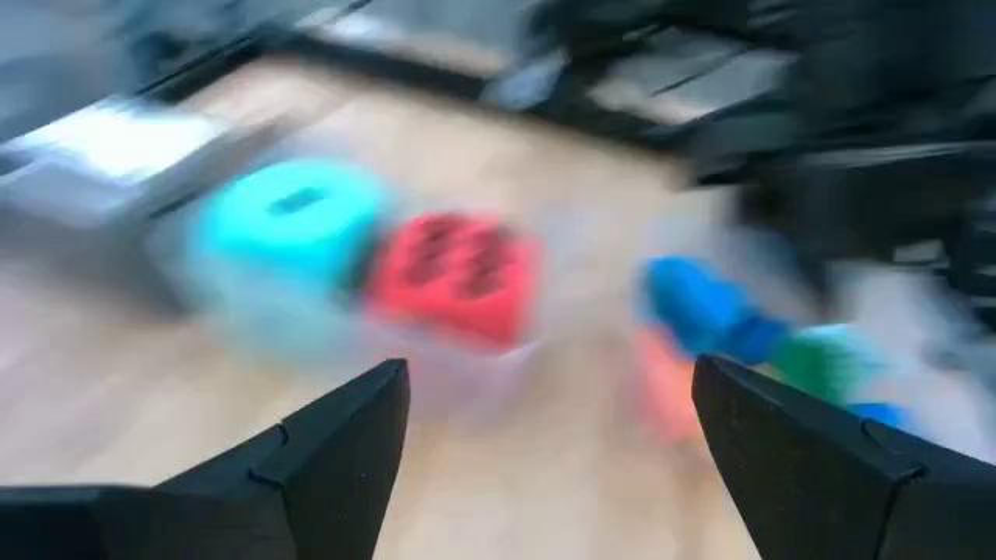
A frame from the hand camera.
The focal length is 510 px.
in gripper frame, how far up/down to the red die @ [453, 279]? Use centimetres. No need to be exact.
down: 3
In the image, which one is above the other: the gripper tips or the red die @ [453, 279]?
the red die @ [453, 279]
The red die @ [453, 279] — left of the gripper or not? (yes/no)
yes
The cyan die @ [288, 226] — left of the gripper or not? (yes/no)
yes
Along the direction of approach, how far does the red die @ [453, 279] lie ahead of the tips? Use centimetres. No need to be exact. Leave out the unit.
14
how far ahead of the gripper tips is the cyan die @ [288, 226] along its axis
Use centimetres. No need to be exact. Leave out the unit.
16
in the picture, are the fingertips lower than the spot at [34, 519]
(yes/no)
no
